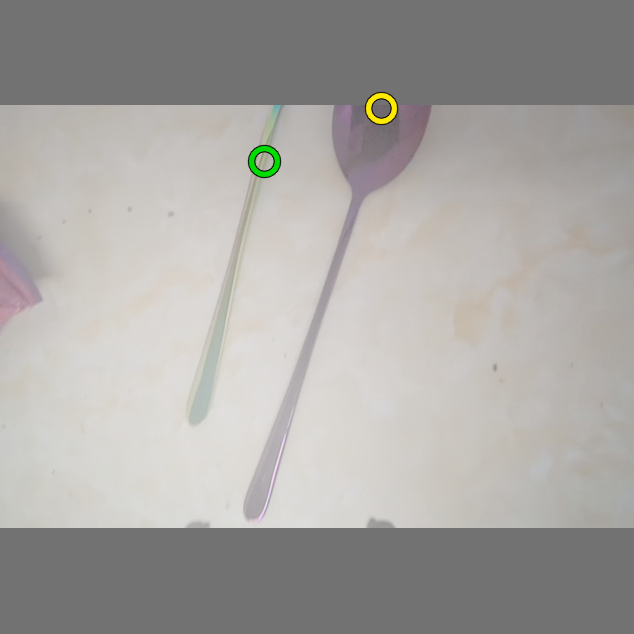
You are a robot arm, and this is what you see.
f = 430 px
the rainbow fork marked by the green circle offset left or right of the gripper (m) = 0.022 to the left
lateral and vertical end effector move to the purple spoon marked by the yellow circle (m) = 0.028 to the right, 0.064 up
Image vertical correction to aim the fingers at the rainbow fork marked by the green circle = up
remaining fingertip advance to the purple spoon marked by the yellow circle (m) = 0.122
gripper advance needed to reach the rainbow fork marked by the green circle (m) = 0.143
